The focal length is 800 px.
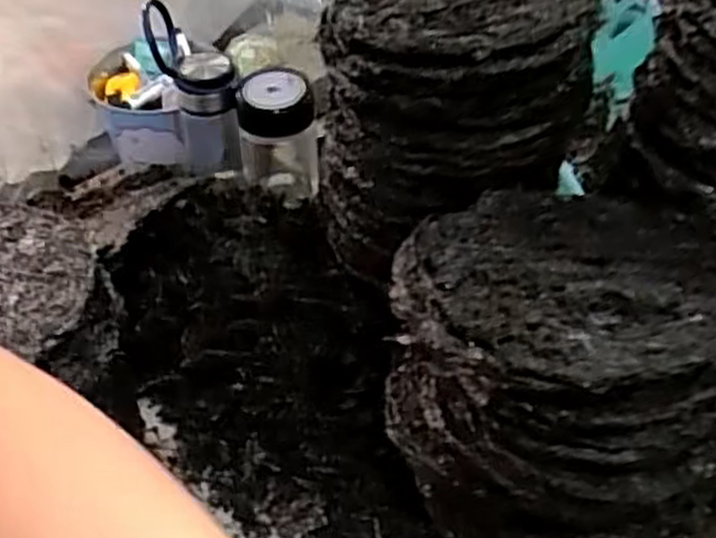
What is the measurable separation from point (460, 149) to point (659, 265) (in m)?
0.16

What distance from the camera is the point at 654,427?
0.47m

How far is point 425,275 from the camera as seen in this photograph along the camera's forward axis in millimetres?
535

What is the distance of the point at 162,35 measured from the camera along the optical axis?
3.015ft

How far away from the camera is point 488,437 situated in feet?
1.68

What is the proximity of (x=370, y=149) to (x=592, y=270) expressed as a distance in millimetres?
199

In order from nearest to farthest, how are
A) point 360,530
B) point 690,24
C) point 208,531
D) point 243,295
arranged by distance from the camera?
point 208,531 < point 690,24 < point 360,530 < point 243,295

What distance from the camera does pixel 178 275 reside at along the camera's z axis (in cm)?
75.5

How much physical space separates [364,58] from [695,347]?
0.990ft

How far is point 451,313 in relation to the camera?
50.3 cm

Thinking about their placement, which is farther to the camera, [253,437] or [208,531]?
[253,437]

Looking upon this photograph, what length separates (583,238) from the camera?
56.8 cm

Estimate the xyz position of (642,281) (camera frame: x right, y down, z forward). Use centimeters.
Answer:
(17.7, 0.9, 52.2)

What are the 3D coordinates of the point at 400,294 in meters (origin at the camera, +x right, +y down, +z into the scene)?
(0.027, 0.017, 0.529)

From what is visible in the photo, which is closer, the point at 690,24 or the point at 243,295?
the point at 690,24

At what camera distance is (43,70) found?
929mm

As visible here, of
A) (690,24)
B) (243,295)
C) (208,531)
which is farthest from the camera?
(243,295)

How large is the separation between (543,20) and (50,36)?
58.8cm

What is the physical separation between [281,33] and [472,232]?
1.821 ft

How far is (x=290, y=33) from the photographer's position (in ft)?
3.35

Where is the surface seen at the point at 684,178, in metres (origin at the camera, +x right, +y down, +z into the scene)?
(0.223, -0.060, 0.580)

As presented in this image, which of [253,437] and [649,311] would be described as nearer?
[649,311]

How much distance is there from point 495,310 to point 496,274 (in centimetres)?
3.9
